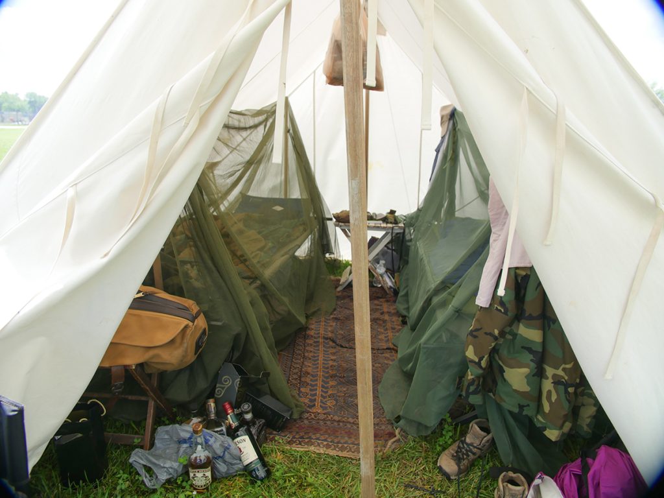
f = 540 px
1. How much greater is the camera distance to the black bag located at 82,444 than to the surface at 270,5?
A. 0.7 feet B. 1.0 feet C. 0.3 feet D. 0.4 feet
B
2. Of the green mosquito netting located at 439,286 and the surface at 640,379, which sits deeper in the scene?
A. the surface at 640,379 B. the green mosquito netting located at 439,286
B
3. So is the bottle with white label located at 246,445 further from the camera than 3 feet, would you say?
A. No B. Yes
B
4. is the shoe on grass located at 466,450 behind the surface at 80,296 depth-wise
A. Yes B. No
A
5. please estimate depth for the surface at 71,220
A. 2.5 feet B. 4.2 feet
B
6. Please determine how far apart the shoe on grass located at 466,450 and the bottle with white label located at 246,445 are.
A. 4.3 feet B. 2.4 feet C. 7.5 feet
B
